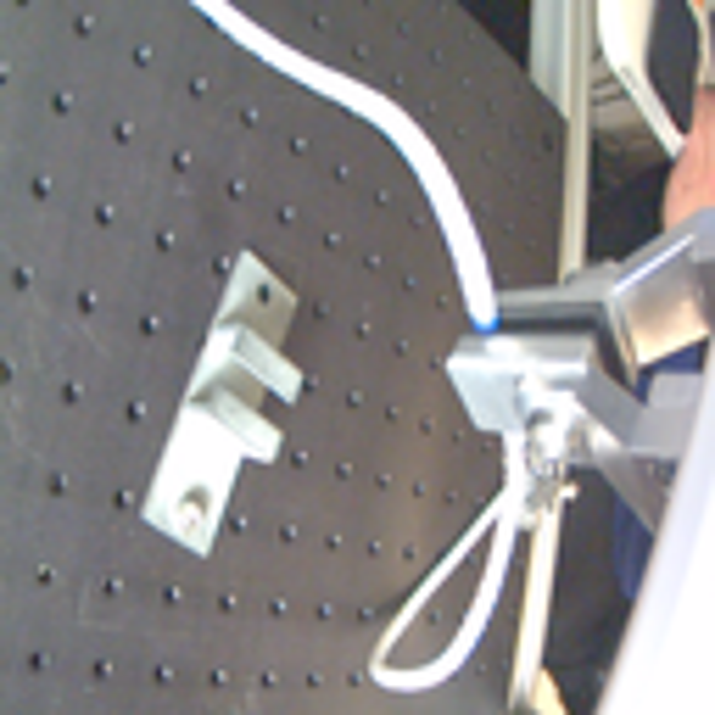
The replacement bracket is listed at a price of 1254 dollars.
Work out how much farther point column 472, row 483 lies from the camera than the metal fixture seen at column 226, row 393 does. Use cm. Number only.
12
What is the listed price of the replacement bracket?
The listed price of the replacement bracket is 1254 dollars.
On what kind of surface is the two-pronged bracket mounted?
A dark perforated board
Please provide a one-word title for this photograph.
Workbench
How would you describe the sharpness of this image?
The image is somewhat blurry and lacks fine detail.
